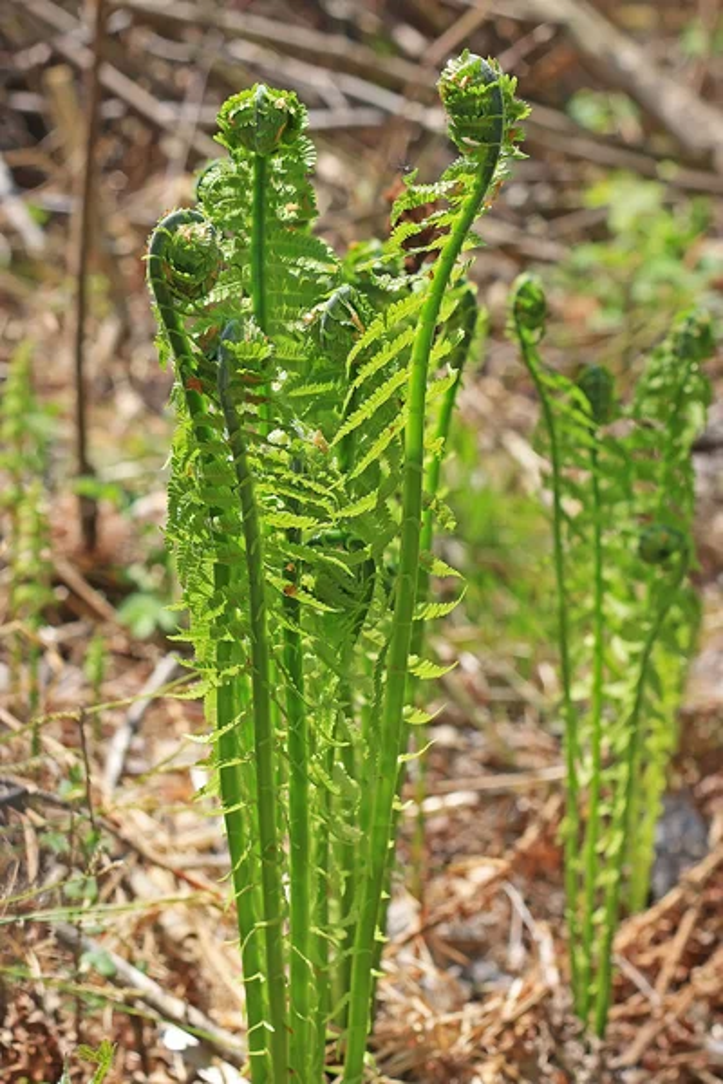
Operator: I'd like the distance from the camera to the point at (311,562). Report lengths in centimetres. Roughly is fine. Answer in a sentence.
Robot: The point at (311,562) appears at a camera distance of 73 centimetres.
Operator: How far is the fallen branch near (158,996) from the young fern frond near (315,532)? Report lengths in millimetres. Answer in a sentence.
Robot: The distance of the fallen branch near (158,996) from the young fern frond near (315,532) is about 275 millimetres.
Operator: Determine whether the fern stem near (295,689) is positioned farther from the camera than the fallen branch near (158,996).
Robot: no
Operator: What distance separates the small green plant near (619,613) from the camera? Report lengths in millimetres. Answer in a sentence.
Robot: Relative to the camera, the small green plant near (619,613) sits at a depth of 1000 millimetres.
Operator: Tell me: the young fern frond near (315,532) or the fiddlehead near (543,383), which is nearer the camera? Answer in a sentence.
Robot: Of the fiddlehead near (543,383) and the young fern frond near (315,532), the one nearer the lens is the young fern frond.
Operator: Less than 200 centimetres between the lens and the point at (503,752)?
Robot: yes
